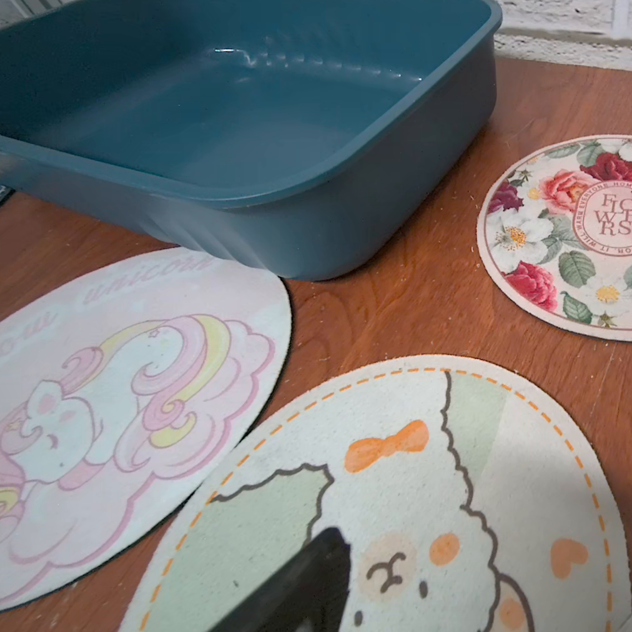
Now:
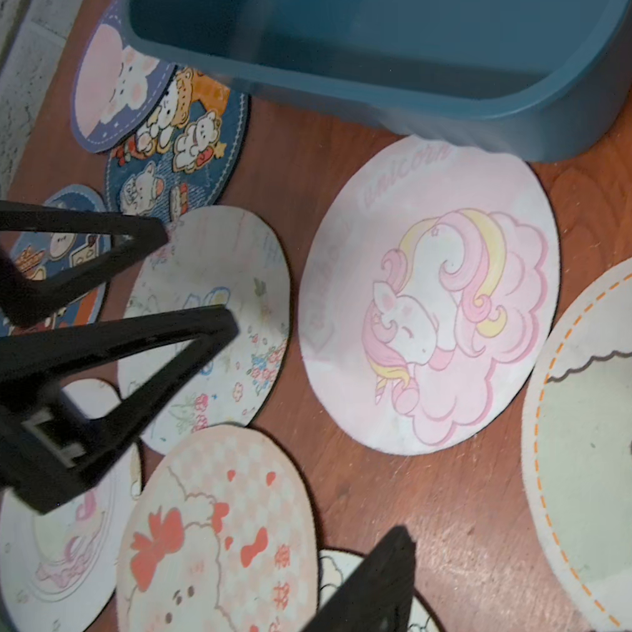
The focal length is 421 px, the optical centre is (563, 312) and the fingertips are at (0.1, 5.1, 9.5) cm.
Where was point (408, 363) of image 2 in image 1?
[27, 482]
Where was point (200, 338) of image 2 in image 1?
out of view
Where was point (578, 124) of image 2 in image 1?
[321, 240]
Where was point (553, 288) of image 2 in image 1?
[263, 396]
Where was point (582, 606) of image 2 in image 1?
out of view
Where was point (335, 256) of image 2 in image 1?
[5, 350]
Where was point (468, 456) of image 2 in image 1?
[45, 618]
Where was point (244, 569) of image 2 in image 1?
out of view
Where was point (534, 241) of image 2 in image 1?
[262, 349]
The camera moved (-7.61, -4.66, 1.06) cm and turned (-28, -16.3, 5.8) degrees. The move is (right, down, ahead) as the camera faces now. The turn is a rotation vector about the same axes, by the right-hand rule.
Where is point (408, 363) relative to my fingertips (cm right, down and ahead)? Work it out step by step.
Match in image 1: (27, 482)
Lens distortion: small
With the camera's turn undone = (27, 482) rotated by (28, 16.3, -5.8) degrees = (290, 286)
Shift in x = 290 - 408 = -118 px
Pixels from centre = 290 - 563 = -273 px
Depth = (focal length × move right - pixels from centre × move ahead) / shift = (421 × (-7.61) - (-273) × 1.06) / (-118) = (-3203.81 - (-289.38)) / (-118) = -2914.43 / (-118) = 24.7 cm
Right of the camera ≈ -9.1 cm
Down from the camera ≈ 2.8 cm
From the fingertips = (right, down, depth) - fingertips = (-9.1, 2.8, 24.7) - (0.1, 5.1, 9.5) = (-9.2, -2.3, 15.2) cm
Is that point where the fingertips would close? no
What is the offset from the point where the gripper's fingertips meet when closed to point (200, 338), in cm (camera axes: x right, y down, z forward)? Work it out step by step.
Match in image 1: out of view, so can't triangulate
Depth by eye ≈ 19.6 cm
Right of the camera = (x - centre x) × depth / focal length = (200 - 563) × 19.6 / 421 = -16.9 cm
Down from the camera = (y - centre y) × depth / focal length = (338 - 312) × 19.6 / 421 = 1.2 cm
From the fingertips = (right, down, depth) - fingertips = (-16.9, 1.2, 19.6) - (0.1, 5.1, 9.5) = (-17.0, -3.9, 10.1) cm
Is that point where the fingertips would close? no
